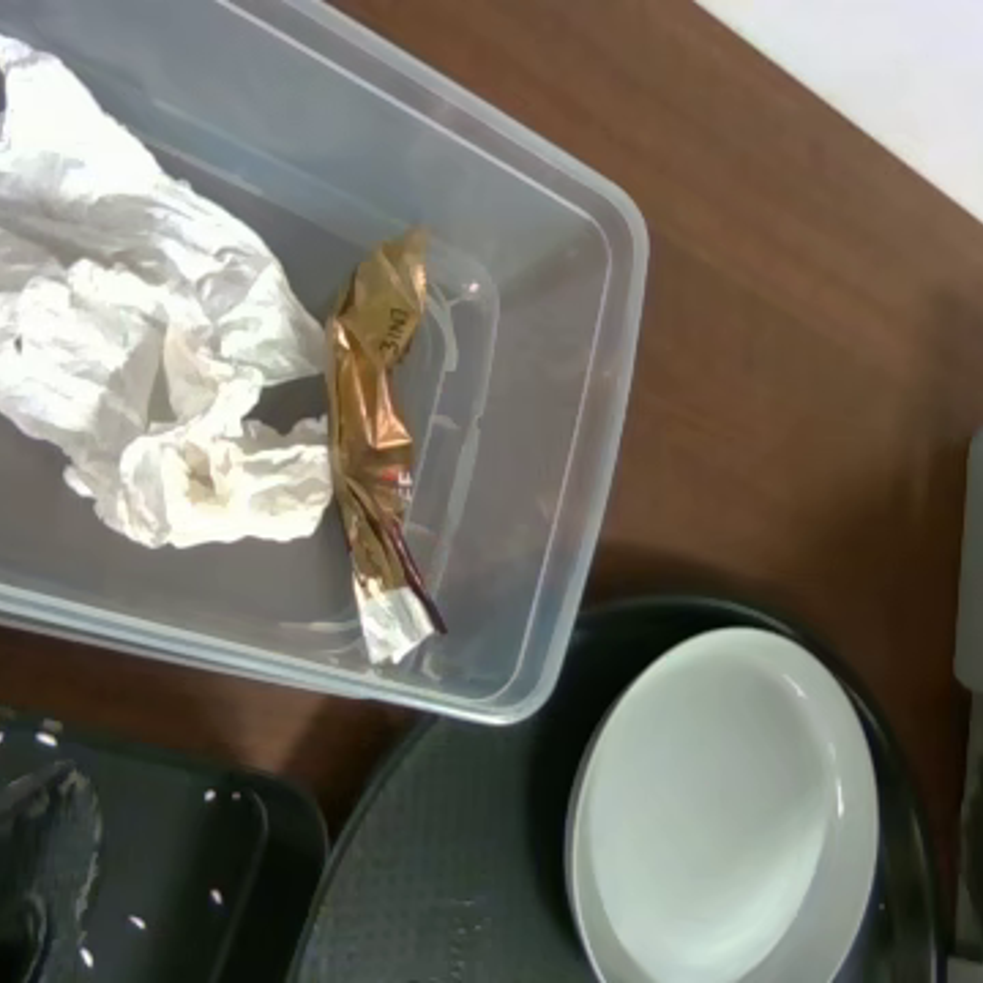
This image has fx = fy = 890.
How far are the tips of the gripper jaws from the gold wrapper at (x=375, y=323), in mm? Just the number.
259

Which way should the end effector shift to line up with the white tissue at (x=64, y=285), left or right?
left

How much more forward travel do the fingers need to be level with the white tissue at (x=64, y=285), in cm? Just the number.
19.1

